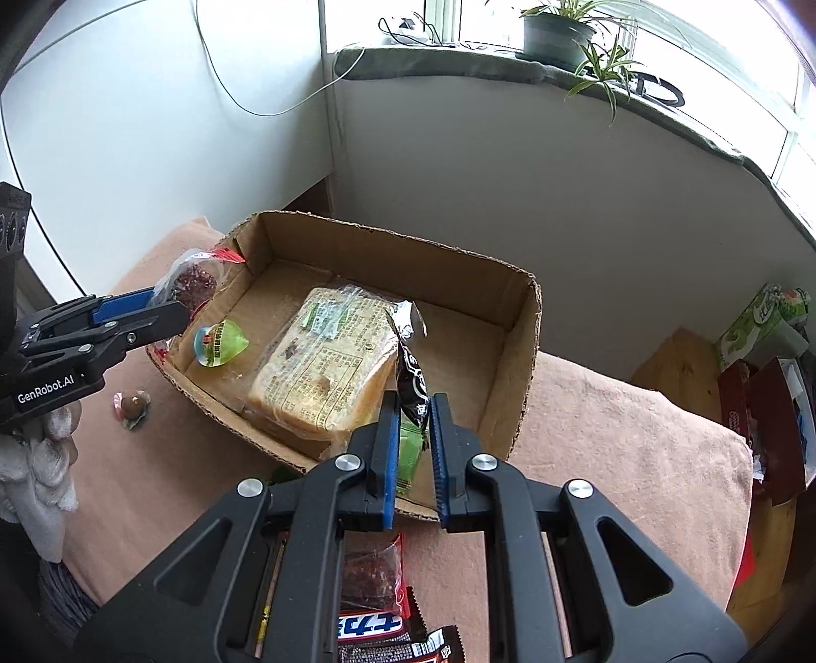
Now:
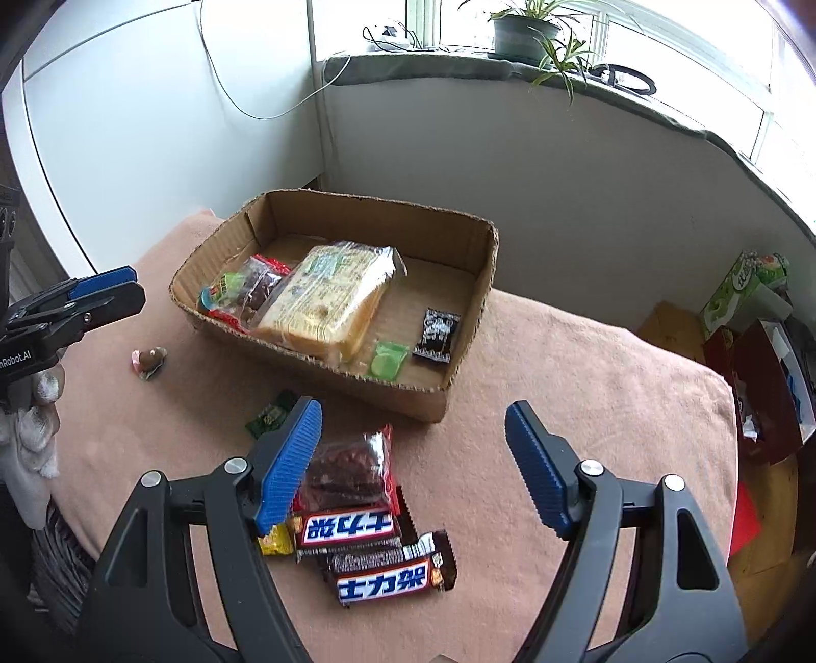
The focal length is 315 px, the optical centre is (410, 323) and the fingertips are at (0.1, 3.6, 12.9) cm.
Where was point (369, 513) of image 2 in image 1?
[378, 615]
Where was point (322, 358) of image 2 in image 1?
[323, 446]
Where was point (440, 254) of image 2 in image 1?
[465, 302]
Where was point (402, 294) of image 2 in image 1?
[420, 358]
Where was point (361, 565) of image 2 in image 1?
[369, 661]
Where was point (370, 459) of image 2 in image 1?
[380, 573]
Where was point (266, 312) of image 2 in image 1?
[257, 377]
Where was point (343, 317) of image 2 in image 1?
[349, 399]
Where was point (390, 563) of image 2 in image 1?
[398, 659]
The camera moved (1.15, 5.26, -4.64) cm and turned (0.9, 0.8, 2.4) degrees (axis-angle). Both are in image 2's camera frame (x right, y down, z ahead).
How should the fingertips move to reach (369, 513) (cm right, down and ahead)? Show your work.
Match in image 1: (378, 615)
Lens distortion: too large to triangulate
Estimated depth ≈ 16.1 cm
Right of the camera ≈ -2.4 cm
Down from the camera ≈ 11.3 cm
Offset = (right, down, depth) − fingertips = (-2.4, 11.3, 16.1) − (0.1, 3.6, 12.9) = (-2.5, 7.7, 3.2) cm
Between the fingers? no
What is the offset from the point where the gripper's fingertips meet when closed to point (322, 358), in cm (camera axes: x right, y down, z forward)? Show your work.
Match in image 1: (323, 446)
Lens distortion: too large to triangulate
Estimated depth ≈ 21.4 cm
Right of the camera ≈ -6.2 cm
Down from the camera ≈ 2.5 cm
Offset = (right, down, depth) − fingertips = (-6.2, 2.5, 21.4) − (0.1, 3.6, 12.9) = (-6.3, -1.1, 8.5) cm
Between the fingers? no
